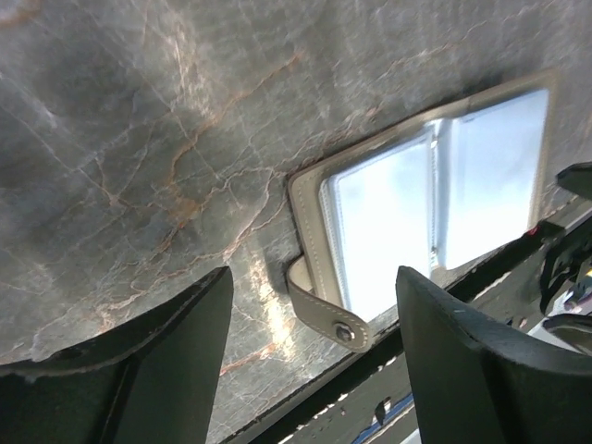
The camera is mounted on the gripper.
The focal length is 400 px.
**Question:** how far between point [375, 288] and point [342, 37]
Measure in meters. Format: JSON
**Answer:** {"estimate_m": 0.123}

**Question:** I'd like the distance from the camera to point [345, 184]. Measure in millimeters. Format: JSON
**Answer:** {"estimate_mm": 167}

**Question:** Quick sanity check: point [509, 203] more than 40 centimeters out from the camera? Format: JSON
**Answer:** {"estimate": false}

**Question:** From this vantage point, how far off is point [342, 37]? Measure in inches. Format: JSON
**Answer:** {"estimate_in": 5.8}

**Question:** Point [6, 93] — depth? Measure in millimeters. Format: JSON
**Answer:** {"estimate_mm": 106}

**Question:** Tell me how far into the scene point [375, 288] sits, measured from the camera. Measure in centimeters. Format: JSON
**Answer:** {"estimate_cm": 20.9}

